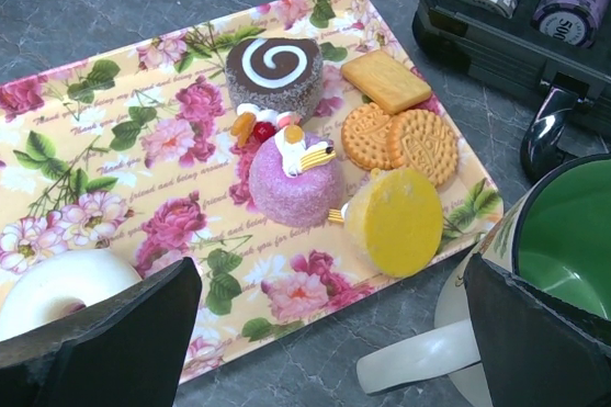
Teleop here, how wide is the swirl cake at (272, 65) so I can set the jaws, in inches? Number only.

2.1

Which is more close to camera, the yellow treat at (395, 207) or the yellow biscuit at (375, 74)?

yellow treat

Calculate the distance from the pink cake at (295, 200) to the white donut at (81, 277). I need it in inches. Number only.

4.4

